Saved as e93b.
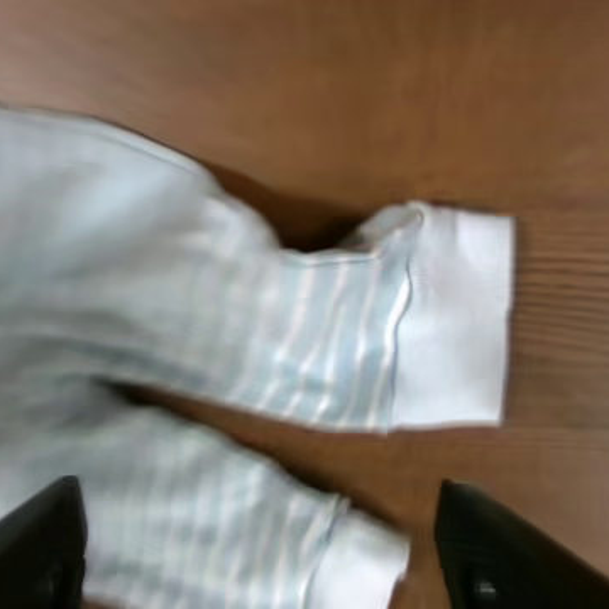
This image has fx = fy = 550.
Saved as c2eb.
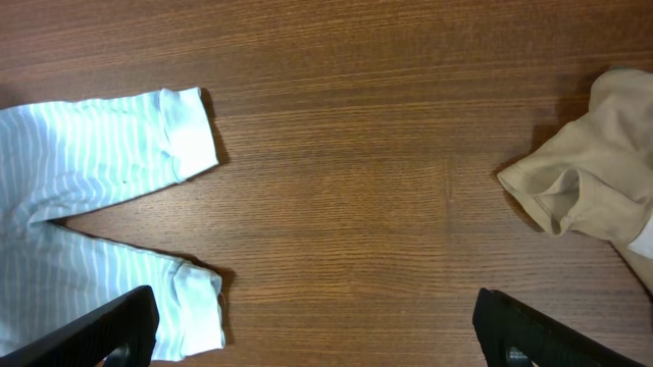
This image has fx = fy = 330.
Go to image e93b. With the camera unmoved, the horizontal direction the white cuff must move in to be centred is left.
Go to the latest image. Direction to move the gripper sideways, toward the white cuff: left.
